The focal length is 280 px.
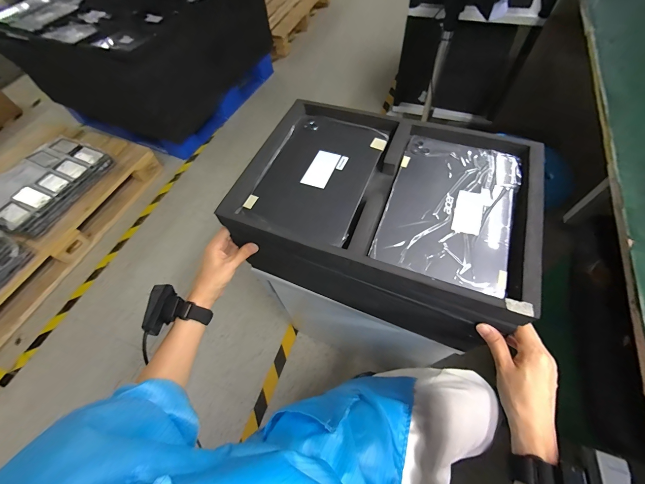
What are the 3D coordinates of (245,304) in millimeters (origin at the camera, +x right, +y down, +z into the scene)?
(-307, 249, 1112)

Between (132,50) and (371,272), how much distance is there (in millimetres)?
1511

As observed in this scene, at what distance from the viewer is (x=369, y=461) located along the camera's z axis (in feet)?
1.255

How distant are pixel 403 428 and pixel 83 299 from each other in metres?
1.392

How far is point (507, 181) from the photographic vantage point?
1.383ft

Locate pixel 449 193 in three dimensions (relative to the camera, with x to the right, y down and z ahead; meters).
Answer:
(0.191, -0.072, 0.417)

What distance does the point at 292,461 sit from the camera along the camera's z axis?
26.6 cm

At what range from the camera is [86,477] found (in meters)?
0.167

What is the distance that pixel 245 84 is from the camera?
1.781 meters

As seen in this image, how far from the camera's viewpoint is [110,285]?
1.259 m

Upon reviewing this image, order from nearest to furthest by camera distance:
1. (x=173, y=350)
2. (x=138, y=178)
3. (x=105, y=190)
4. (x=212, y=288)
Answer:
(x=173, y=350) < (x=212, y=288) < (x=105, y=190) < (x=138, y=178)

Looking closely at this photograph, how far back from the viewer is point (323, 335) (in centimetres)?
104.5

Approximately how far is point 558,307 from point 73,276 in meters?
1.764

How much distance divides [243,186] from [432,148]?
0.319 m

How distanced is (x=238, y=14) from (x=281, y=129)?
146.8cm

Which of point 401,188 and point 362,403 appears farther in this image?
point 362,403

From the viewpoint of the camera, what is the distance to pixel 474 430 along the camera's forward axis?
0.475 metres

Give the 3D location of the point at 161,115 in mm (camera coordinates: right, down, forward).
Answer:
(-942, -743, 1628)

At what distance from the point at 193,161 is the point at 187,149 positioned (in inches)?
5.10

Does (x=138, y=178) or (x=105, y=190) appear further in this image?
(x=138, y=178)

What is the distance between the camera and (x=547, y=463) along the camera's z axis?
26.2cm

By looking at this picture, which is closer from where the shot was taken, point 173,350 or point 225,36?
point 173,350

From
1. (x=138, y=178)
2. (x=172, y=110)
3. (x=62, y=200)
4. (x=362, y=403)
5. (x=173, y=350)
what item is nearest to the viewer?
(x=173, y=350)
